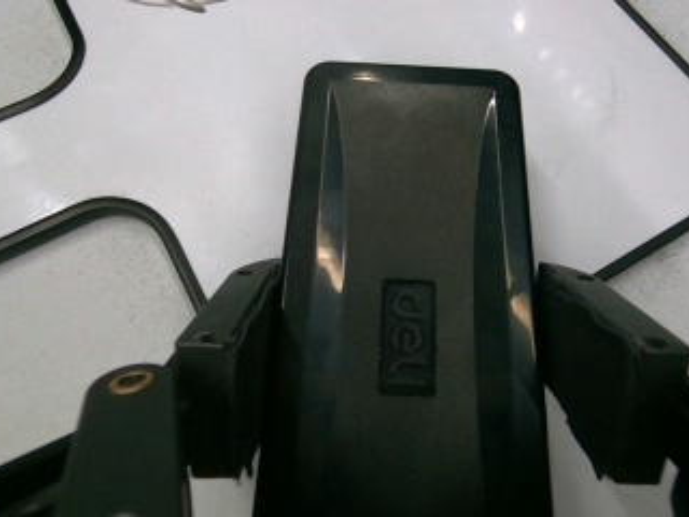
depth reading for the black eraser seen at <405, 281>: 8.0 cm
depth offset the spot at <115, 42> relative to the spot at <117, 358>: 3.0 cm
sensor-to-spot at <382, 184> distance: 8.6 cm
